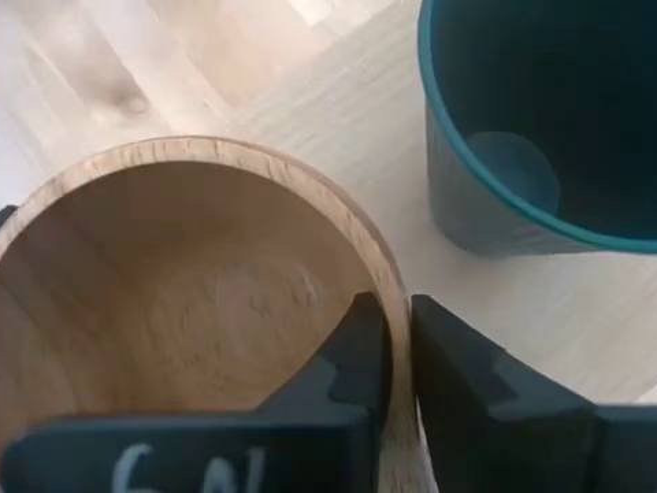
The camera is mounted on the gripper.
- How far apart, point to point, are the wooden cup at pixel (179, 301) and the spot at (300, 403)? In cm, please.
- 9.0 cm.
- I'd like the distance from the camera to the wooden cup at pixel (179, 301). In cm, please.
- 13.9 cm.
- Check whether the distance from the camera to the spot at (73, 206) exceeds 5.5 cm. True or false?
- True.
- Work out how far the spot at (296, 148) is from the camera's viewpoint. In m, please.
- 0.198 m.
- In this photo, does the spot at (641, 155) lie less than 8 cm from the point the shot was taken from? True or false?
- False.
